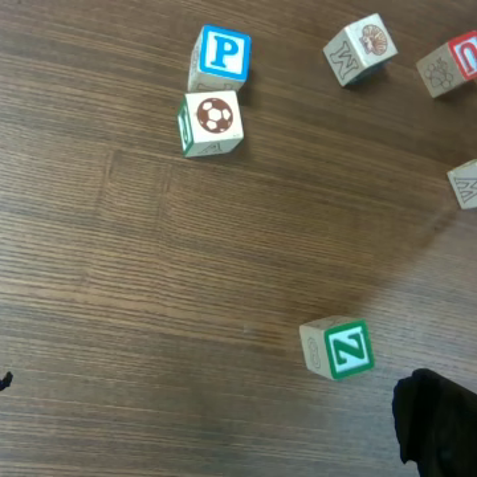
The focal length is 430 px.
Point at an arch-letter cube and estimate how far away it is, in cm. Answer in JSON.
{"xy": [223, 45], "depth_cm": 25.2}
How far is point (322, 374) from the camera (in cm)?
25.8
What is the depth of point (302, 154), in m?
0.292
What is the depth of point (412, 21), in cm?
32.6
